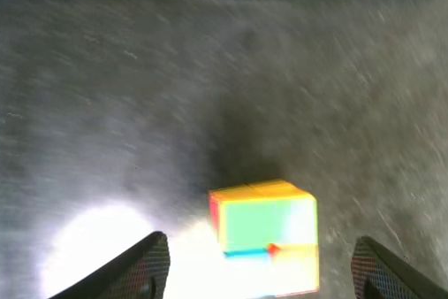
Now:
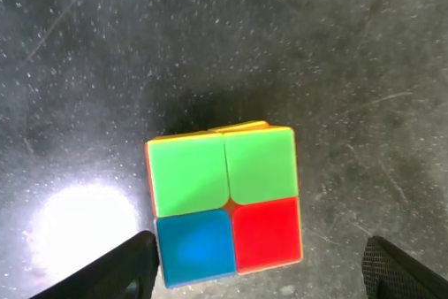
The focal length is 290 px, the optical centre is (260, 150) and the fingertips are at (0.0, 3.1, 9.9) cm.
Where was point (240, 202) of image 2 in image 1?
[277, 243]
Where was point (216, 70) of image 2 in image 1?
[257, 142]
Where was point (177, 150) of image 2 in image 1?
[240, 207]
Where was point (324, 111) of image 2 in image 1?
[335, 173]
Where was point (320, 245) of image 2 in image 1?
[330, 277]
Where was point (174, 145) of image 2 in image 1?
[239, 203]
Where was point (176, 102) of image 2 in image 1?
[226, 165]
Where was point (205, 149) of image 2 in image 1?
[257, 207]
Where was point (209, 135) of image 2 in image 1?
[261, 198]
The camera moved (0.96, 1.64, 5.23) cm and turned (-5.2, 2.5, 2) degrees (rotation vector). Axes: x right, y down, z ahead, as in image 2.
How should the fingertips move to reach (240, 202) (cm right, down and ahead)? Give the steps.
In image 1: (277, 243)
Lens distortion: small
With the camera's turn undone = (277, 243) rotated by (5.2, -2.5, -2) degrees = (267, 214)
Shift in x = 267 - 240 = 27 px
Pixels from centre = 267 - 260 = 7 px
Depth = (focal length × move right - pixels from centre × move ahead) / shift = (290 × 0.96 - 7 × 5.23) / 27 = (278.4 - 36.61) / 27 = 241.79 / 27 = 9.0 cm
Right of the camera = (x - centre x) × depth / focal length = (240 - 260) × 9.0 / 290 = -0.6 cm
Down from the camera = (y - centre y) × depth / focal length = (202 - 150) × 9.0 / 290 = 1.6 cm
Offset = (right, down, depth) - fingertips = (-0.6, 1.6, 9.0) - (0.0, 3.1, 9.9) = (-0.6, -1.5, -0.9) cm
Is that point where the fingertips would close? maybe
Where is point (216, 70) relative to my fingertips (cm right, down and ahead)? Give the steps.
In image 1: (257, 142)
Lens distortion: small
With the camera's turn undone = (257, 142) rotated by (5.2, -2.5, -2) degrees = (244, 116)
Shift in y = 116 - 70 = 46 px
Pixels from centre = 116 - 150 = -34 px
Depth = (focal length × move down - pixels from centre × move ahead) / shift = (290 × 1.64 - (-34) × 5.23) / 46 = (475.6 - (-177.82)) / 46 = 653.42 / 46 = 14.2 cm
Right of the camera = (x - centre x) × depth / focal length = (216 - 260) × 14.2 / 290 = -2.2 cm
Down from the camera = (y - centre y) × depth / focal length = (70 - 150) × 14.2 / 290 = -3.9 cm
Offset = (right, down, depth) - fingertips = (-2.2, -3.9, 14.2) - (0.0, 3.1, 9.9) = (-2.2, -7.0, 4.3) cm
Is that point where the fingertips would close? no
